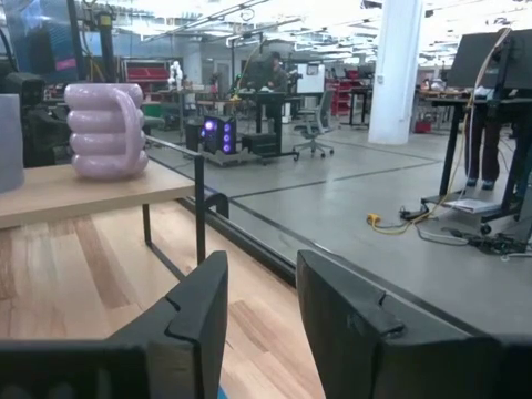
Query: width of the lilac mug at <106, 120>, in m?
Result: about 0.080 metres
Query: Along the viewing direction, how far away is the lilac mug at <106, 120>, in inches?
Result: about 15.2 inches
